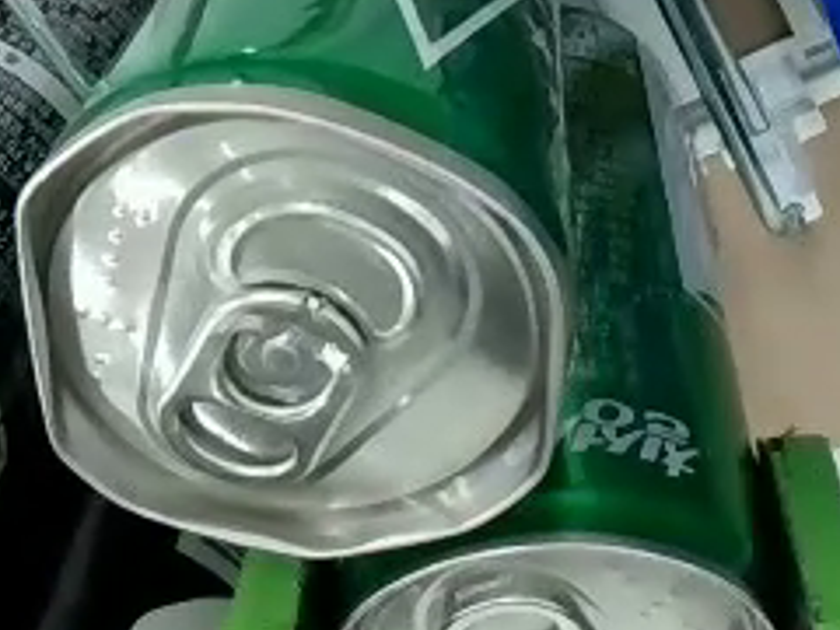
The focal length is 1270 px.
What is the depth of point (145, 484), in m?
0.119
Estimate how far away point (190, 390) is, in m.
0.111
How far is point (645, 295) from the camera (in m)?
0.143
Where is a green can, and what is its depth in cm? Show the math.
Position in the image: (295, 222)
Opposite edges: (25, 198), (560, 185)
Apparent size = sqrt((560 - 25)^2 + (198 - 185)^2) = 535 px
True size ≈ 4.6 cm
Depth = focal length * true size / apparent size = 1270 * 4.6 / 535 = 10.9 cm
